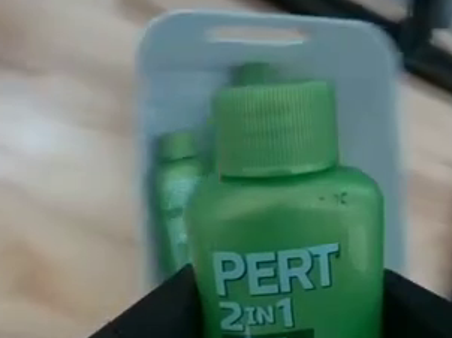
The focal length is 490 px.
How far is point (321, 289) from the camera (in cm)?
8.3
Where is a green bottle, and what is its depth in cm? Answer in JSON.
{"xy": [283, 216], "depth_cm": 8.1}
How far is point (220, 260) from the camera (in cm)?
8.4
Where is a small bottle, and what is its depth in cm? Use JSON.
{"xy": [177, 178], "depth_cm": 27.4}
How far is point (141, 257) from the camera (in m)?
0.296
